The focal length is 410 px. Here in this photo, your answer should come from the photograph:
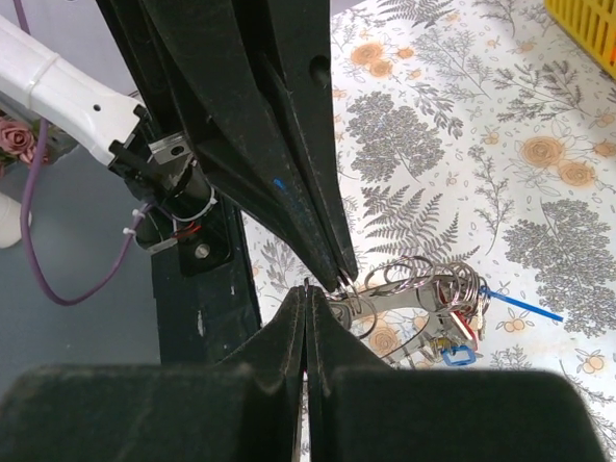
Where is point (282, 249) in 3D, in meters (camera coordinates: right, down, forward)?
(-0.029, 0.021, 0.469)

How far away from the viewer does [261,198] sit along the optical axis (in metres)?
0.171

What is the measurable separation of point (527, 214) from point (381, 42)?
0.332 metres

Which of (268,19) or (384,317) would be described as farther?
(384,317)

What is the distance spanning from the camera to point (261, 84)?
5.21 inches

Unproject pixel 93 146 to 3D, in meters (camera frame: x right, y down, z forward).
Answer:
(-0.212, -0.084, 0.405)

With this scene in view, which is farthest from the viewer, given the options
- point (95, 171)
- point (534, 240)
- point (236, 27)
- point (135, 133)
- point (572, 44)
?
point (95, 171)

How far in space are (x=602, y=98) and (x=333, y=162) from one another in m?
0.427

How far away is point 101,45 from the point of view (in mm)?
658

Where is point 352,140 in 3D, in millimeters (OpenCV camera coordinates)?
(55, -112, 512)

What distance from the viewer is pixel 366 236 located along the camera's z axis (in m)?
0.441

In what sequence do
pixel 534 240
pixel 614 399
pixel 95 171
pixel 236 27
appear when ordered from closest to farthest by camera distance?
pixel 236 27 → pixel 614 399 → pixel 534 240 → pixel 95 171

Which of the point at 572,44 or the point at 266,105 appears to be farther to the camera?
the point at 572,44

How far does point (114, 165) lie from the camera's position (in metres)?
0.421

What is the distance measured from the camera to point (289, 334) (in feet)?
0.315

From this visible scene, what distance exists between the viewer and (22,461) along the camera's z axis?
0.030 m

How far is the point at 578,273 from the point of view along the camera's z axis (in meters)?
0.354

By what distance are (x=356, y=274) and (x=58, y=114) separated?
362 mm

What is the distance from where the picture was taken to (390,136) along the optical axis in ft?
1.625

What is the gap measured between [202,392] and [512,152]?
46.8cm

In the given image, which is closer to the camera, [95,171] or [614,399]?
[614,399]

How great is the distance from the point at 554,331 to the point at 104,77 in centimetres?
74.7

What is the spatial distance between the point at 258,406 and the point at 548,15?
621 mm
